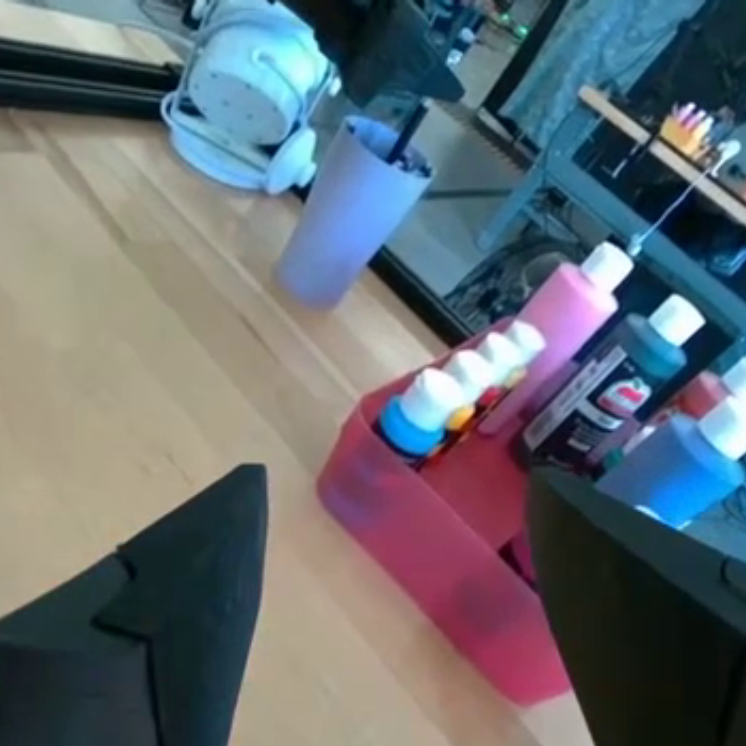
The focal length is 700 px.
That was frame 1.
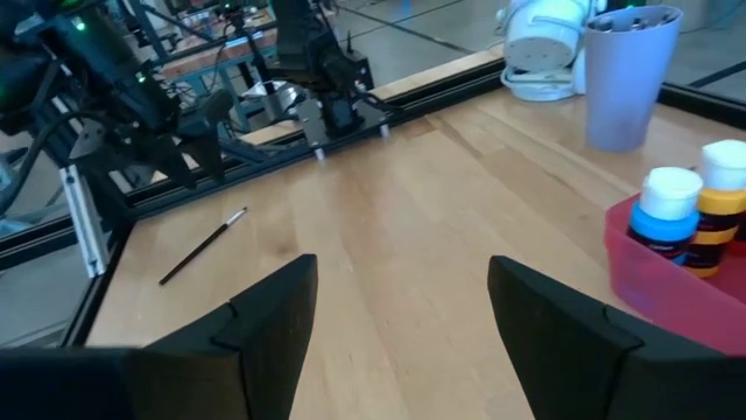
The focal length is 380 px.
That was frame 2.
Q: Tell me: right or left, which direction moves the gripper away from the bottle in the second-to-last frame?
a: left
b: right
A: a
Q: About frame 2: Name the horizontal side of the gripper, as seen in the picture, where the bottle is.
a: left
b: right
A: b
